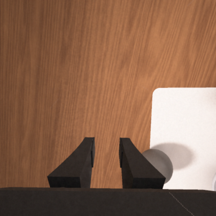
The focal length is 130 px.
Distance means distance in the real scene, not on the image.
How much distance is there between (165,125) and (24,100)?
0.949ft

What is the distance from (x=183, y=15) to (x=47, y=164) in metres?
0.386

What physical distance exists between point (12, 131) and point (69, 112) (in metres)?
0.154

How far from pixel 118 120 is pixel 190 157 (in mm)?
147

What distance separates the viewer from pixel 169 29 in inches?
8.06

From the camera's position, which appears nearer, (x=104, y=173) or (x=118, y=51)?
(x=118, y=51)

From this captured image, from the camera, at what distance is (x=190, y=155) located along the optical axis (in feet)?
0.762

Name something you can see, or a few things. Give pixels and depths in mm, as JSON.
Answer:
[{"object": "ball", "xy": [160, 162], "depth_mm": 195}]

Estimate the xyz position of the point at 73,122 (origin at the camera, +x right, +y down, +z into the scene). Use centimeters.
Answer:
(-7.1, 3.0, 26.4)

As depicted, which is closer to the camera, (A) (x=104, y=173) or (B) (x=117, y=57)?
(B) (x=117, y=57)

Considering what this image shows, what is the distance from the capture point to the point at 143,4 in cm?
20.5

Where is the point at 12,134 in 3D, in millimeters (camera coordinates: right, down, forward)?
(-222, 61, 297)

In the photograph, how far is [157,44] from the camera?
211 millimetres

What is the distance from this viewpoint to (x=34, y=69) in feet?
0.849

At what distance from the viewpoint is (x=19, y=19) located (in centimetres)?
24.6

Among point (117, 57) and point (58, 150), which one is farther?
point (58, 150)

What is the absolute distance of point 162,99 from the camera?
8.84 inches

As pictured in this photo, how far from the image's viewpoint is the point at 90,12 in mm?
221
